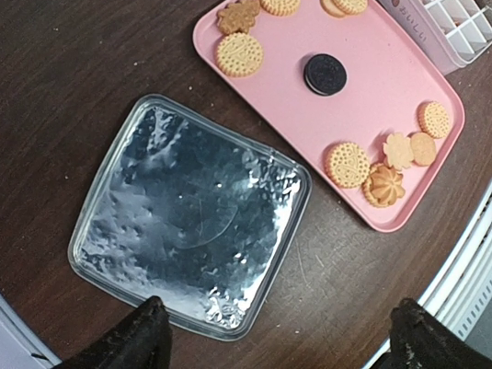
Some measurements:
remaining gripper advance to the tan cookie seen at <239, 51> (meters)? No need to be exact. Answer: About 0.25 m, forward only.
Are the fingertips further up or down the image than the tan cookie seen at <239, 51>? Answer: In the image, the fingertips appear further down.
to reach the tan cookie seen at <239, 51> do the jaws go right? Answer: no
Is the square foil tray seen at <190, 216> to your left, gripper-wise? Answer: yes
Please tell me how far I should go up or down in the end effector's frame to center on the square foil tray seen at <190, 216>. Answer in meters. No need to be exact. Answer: Move 0.07 m down.
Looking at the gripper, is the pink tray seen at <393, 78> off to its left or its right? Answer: Right for the pink tray seen at <393, 78>.
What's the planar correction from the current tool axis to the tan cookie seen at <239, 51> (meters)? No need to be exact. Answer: Shift 0.04 m left and 0.06 m up.
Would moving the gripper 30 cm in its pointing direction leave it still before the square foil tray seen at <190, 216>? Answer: no
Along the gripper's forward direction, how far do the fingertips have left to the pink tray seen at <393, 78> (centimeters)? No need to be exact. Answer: That'd be 30 cm.
